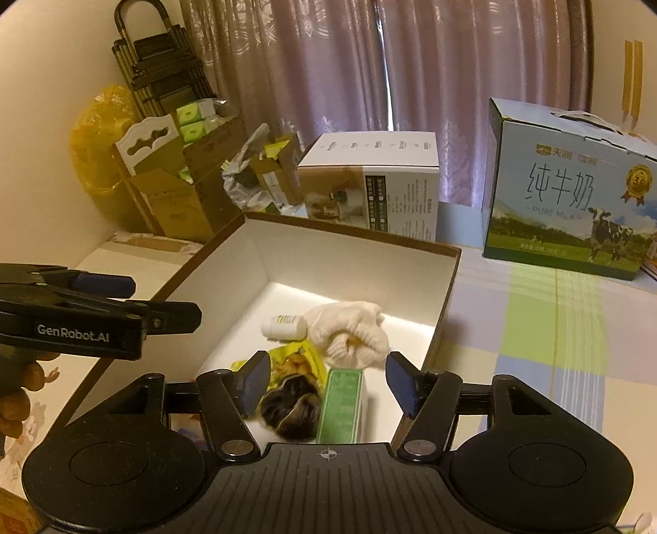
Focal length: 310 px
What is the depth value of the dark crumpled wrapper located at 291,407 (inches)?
It's about 9.0 inches away.
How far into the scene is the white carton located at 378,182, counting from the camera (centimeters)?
Around 34.8 centimeters.
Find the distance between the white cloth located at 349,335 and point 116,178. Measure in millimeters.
Close to 1205 millimeters.
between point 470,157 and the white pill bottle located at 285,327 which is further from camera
Point 470,157, by depth.
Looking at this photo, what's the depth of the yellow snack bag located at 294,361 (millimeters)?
About 287 millimeters from the camera.
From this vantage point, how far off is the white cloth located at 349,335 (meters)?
It's roughly 0.273 meters from the lens.
